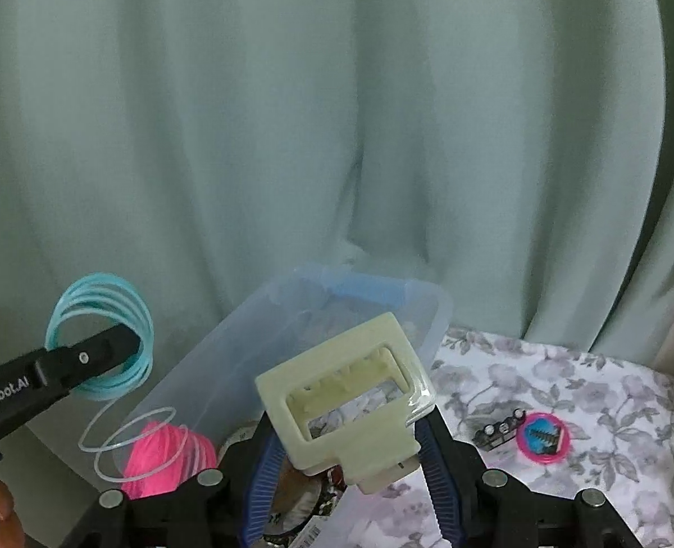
Operator: Check which of the surface at (328, 219) and the surface at (89, 220) is farther from the camera. Tell me briefly.
Robot: the surface at (328, 219)
Operator: Find the difference in distance from the camera, the surface at (608, 211) versus the surface at (262, 483). Answer in a sentence.
Robot: Depth difference is 19.7 centimeters.
Operator: For the surface at (354, 64) and the surface at (77, 391), whose distance to the camera is larger? Tell me briefly.
Robot: Looks like the surface at (354, 64).
Operator: depth of the surface at (276, 440)
Tell me briefly.
Robot: Looks like 9.5 centimeters.
